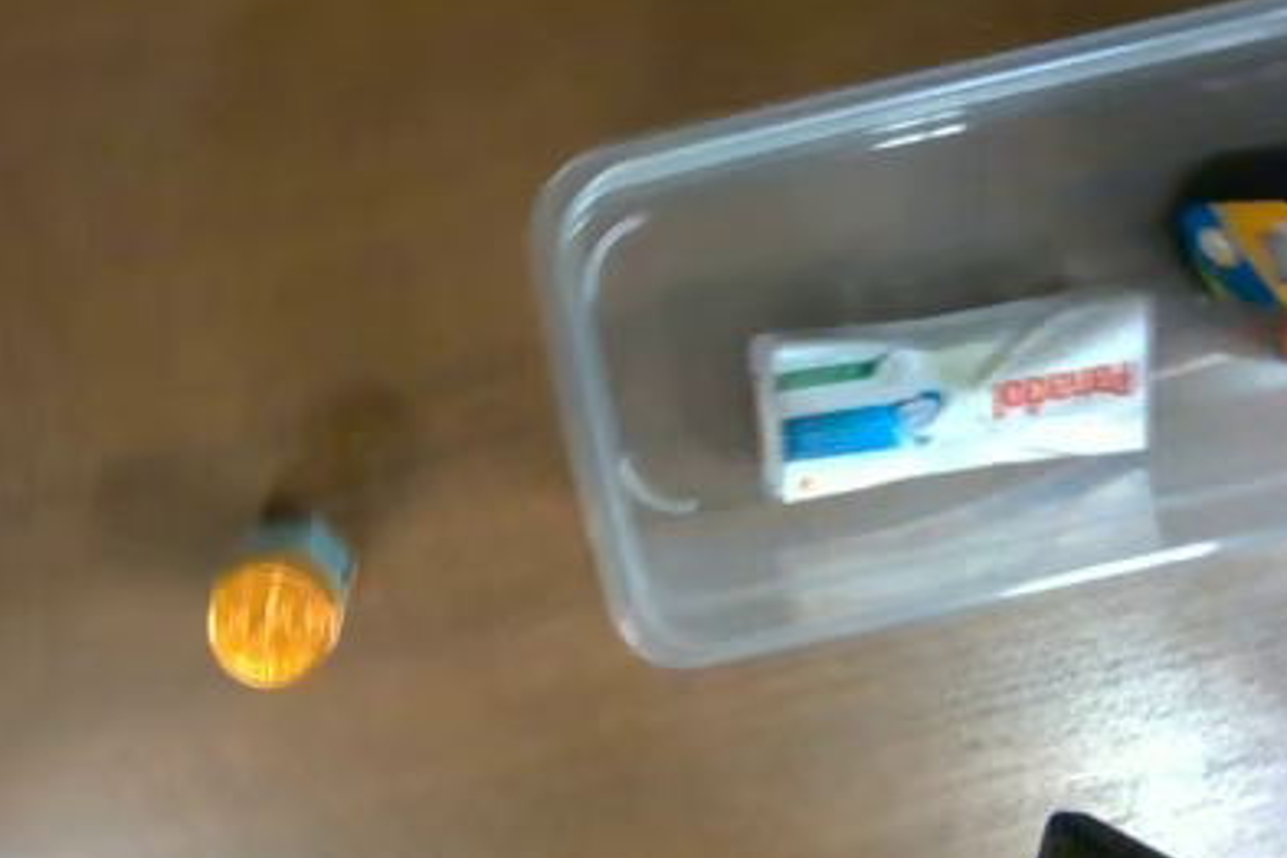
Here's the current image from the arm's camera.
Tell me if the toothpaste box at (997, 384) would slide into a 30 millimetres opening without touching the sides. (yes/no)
no
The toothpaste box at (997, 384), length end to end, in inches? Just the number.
4.8
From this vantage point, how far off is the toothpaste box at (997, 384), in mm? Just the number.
326
